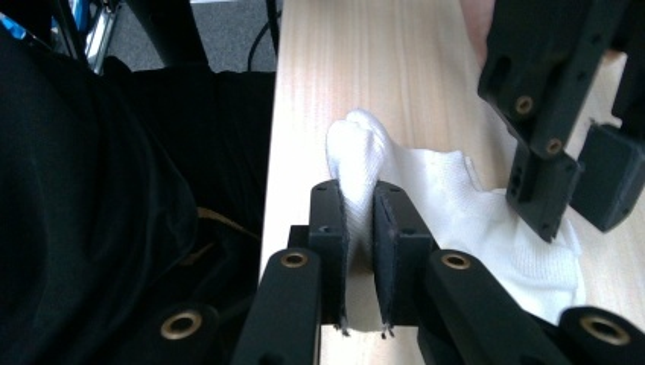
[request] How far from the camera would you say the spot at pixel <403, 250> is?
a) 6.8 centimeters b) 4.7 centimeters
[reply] a
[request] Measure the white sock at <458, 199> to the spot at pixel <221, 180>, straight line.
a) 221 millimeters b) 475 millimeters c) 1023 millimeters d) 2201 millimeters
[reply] a
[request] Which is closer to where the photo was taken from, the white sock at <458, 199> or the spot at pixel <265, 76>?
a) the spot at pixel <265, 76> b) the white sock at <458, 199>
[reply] b
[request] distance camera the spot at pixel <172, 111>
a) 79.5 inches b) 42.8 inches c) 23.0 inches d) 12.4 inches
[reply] d
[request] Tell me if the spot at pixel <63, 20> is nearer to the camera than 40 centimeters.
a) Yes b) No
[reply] b
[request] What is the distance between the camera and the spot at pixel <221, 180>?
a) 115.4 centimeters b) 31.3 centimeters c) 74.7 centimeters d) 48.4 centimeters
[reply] b
